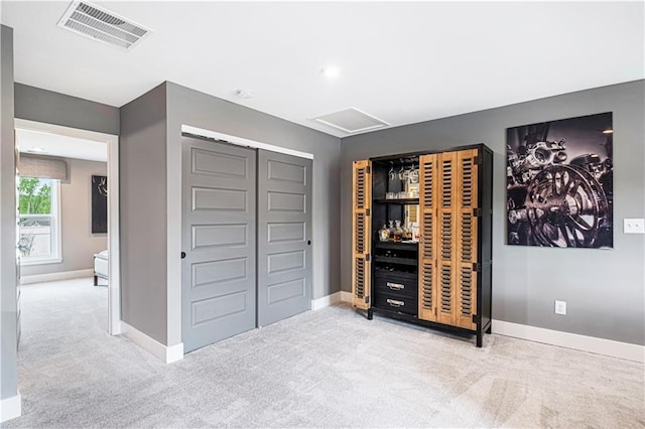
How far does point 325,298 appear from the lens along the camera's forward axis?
4.66 metres

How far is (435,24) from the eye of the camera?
6.75 ft

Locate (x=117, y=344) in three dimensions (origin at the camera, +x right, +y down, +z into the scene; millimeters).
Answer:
(-2001, 1274, 3285)

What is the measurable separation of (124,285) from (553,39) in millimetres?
4312

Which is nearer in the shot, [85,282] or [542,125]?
[542,125]

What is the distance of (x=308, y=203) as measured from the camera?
4.42 m

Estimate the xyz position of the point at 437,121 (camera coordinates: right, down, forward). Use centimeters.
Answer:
(140, -113, 407)

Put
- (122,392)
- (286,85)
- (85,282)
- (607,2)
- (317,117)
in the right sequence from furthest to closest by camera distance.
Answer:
(85,282)
(317,117)
(286,85)
(122,392)
(607,2)

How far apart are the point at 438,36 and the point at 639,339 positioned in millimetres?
3063

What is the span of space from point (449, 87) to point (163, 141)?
2610 mm

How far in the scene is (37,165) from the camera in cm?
607

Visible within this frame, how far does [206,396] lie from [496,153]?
353cm

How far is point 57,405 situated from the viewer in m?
2.25

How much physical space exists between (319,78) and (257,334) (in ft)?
8.54

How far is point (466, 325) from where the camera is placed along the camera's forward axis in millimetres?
3348

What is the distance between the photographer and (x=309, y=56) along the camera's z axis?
2.48m

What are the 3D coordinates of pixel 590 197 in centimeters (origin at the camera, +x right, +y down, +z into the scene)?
(245, -15, 308)

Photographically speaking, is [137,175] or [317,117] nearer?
[137,175]

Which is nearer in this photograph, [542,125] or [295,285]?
[542,125]

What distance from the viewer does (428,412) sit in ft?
7.11

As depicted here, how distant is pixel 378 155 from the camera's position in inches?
181

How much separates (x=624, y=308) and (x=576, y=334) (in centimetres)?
45

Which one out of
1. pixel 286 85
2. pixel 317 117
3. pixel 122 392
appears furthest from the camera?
pixel 317 117
